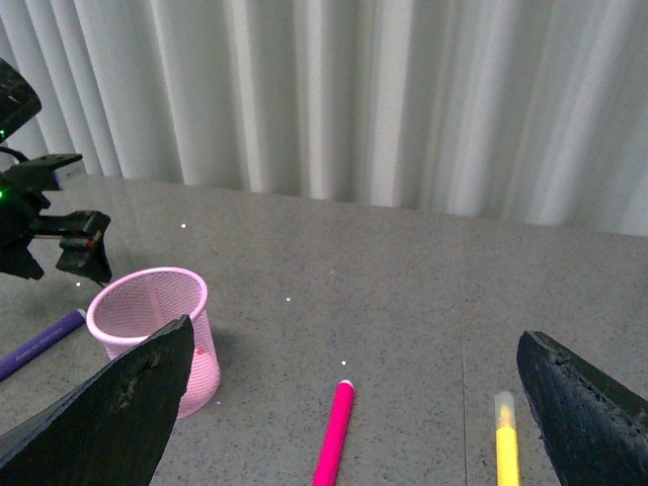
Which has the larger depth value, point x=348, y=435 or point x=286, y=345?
point x=286, y=345
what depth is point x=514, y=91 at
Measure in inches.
22.3 inches
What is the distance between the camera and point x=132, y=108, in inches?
28.0 inches
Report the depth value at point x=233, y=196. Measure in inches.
27.9 inches
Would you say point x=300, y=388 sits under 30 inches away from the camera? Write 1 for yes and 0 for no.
1
